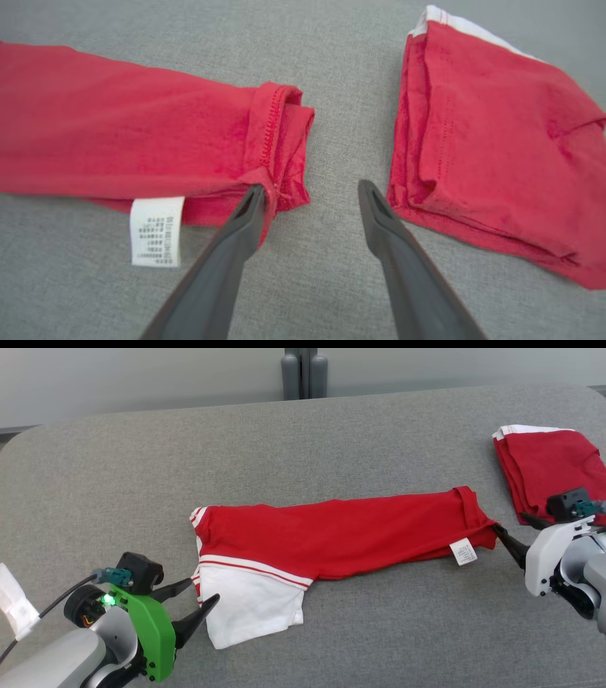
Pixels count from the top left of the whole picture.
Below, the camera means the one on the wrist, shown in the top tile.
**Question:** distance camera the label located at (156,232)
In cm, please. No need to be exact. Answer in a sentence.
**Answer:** The label located at (156,232) is at a depth of 10 centimetres.

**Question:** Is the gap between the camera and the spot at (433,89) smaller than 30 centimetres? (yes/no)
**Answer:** yes

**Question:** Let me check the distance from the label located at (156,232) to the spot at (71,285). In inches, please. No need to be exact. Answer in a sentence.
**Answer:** The vector from the label located at (156,232) to the spot at (71,285) has a length of 3 inches.

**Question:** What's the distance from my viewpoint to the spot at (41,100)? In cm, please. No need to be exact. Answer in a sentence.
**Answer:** The estimated depth of the spot at (41,100) from the camera is 16 centimetres.

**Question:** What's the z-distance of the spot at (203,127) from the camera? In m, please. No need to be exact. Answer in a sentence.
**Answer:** Seen from the camera, the spot at (203,127) lies at a depth of 0.15 metres.

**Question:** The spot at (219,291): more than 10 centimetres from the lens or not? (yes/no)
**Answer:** no

